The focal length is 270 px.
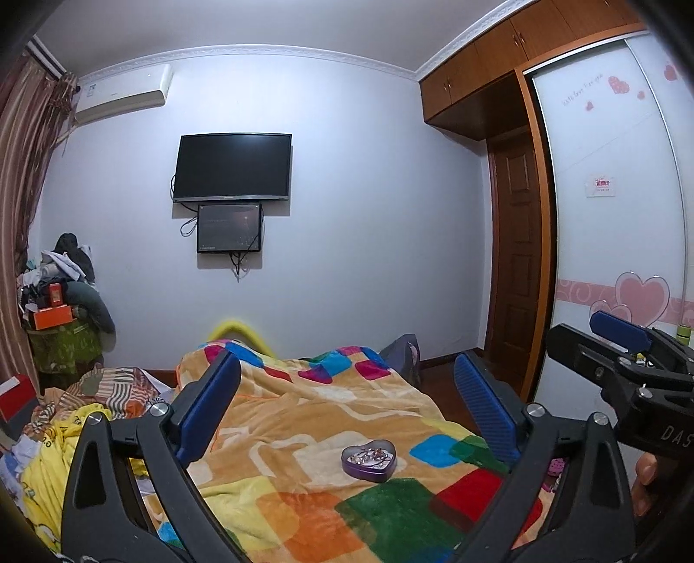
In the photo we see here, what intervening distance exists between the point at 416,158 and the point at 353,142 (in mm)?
524

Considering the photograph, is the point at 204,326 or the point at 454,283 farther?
the point at 454,283

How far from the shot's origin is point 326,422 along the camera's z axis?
52.7cm

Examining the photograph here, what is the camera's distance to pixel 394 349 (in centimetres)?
173.8

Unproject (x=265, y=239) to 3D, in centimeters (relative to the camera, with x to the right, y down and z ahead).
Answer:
(-50.3, -24.3, 157.3)

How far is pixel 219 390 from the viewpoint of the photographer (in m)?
0.093

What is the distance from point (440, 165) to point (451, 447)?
2052mm

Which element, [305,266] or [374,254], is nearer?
[305,266]

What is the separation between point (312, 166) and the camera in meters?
1.623

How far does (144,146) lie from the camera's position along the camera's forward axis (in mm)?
1218

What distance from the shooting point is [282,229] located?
1601 mm

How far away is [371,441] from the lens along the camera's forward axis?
44.8 centimetres

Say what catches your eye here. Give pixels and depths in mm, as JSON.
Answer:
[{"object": "patchwork fleece blanket", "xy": [304, 433], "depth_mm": 488}, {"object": "purple heart-shaped metal tin", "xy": [369, 460], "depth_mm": 405}]

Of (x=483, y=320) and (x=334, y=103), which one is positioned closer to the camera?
(x=334, y=103)

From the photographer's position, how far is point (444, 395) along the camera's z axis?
163.4cm

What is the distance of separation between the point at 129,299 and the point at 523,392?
2.397m

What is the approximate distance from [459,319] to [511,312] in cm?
46.3

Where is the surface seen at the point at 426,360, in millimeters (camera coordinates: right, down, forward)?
(649, 673, 2072)
